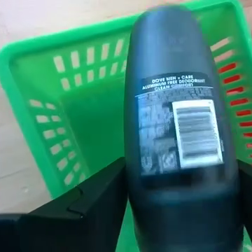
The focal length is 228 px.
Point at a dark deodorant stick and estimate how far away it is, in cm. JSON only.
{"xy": [178, 119], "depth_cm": 7.5}
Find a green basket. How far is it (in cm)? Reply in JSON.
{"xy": [67, 105], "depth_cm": 13.5}
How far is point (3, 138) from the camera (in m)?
0.127
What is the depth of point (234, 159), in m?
0.083
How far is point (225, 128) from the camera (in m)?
0.082
